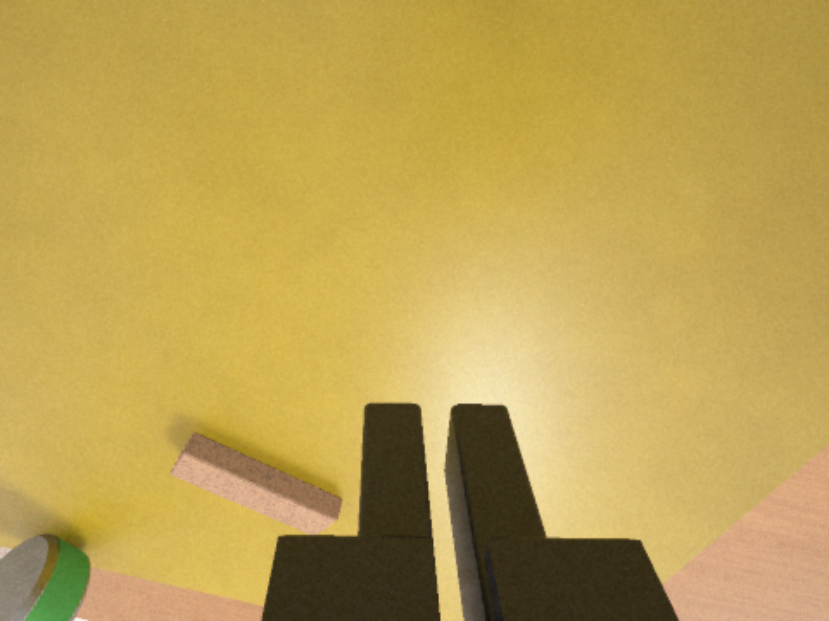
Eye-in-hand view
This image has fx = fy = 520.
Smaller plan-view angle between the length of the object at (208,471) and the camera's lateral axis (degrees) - 33 degrees
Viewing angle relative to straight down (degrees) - 42 degrees
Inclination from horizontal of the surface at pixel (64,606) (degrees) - 88 degrees
